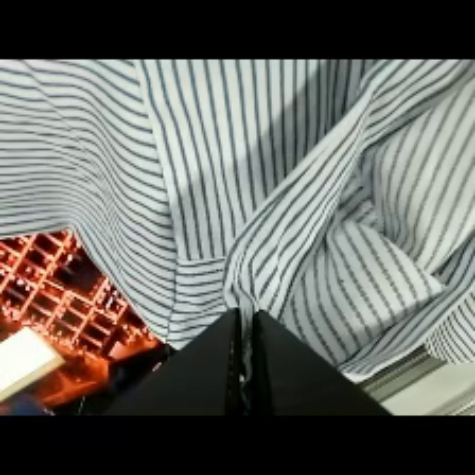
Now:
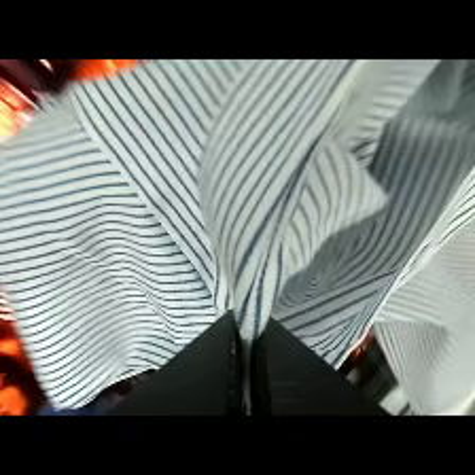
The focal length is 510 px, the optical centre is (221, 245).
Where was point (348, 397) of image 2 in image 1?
on the gripper
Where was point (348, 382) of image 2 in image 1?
on the gripper
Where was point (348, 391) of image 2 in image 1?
on the gripper
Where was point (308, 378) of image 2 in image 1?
on the gripper
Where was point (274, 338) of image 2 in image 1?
on the gripper
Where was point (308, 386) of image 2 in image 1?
on the gripper
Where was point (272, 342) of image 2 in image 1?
on the gripper
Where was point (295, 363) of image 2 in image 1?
on the gripper
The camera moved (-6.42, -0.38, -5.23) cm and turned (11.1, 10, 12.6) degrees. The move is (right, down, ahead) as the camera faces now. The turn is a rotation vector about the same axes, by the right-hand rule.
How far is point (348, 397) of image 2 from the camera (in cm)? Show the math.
Match in image 1: it moves with the camera, so can't triangulate
Depth ≈ 10.6 cm
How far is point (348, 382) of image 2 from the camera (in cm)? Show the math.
Match in image 1: it moves with the camera, so can't triangulate
Depth ≈ 11.2 cm
